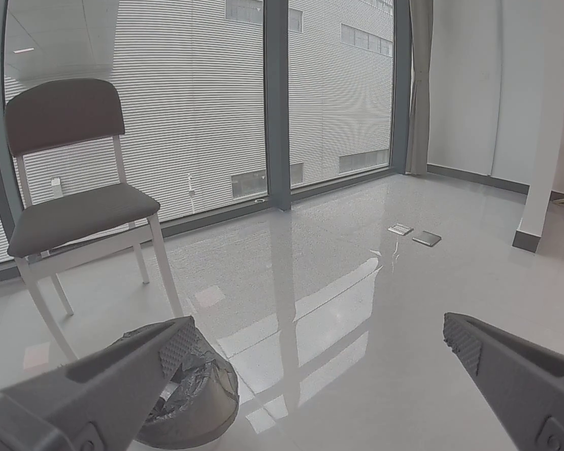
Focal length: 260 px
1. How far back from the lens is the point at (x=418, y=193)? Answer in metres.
1.934 metres
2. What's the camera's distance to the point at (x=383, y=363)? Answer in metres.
0.671 metres
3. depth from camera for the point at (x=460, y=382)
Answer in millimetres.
558 millimetres
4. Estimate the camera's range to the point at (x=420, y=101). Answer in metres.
2.105 metres
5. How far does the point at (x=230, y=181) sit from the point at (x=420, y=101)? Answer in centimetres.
192.8 centimetres
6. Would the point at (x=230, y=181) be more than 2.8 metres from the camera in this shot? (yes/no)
no
